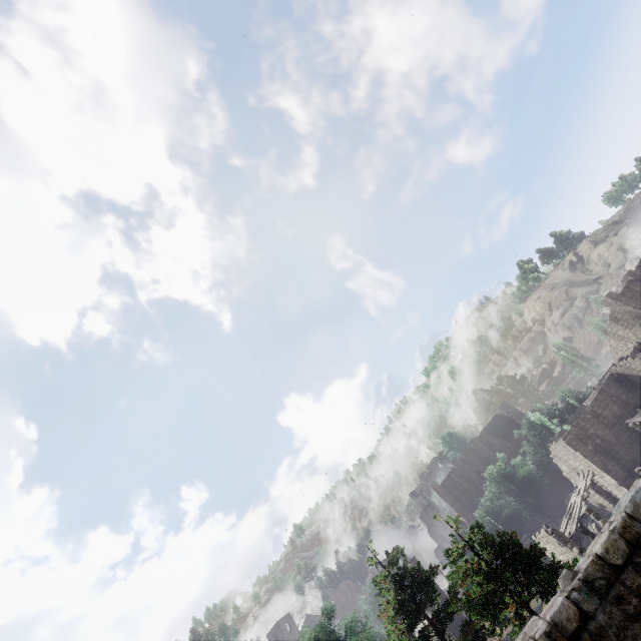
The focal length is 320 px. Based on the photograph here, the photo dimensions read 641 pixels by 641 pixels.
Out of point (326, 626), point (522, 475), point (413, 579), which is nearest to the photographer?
point (413, 579)

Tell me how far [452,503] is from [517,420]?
19.2 meters

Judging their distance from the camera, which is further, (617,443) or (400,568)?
(617,443)

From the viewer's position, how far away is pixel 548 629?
6090 mm

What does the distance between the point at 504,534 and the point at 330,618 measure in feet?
91.7

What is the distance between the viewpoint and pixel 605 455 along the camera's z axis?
28891 millimetres

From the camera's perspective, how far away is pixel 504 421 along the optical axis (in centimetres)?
6056

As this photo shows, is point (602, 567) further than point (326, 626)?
No

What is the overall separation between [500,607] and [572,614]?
8375 millimetres

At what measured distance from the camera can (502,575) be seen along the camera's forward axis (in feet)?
38.8

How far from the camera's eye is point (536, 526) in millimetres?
44750

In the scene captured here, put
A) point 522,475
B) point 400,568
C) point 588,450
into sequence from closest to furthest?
point 400,568, point 588,450, point 522,475

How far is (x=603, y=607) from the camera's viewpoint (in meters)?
6.24

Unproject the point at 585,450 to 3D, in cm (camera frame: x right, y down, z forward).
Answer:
(2407, 1179, 2912)

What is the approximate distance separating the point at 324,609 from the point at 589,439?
30.6m

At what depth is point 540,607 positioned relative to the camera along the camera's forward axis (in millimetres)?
29031

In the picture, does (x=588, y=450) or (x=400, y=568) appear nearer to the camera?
(x=400, y=568)

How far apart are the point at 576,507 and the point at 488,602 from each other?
1981cm

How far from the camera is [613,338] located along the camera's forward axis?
135ft

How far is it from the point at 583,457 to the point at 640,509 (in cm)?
2885

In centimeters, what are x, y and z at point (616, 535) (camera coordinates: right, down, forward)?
(623, 452, 675)

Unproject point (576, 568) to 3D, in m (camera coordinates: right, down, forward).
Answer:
(5.63, 5.45, 7.05)

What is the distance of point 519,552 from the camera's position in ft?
40.9
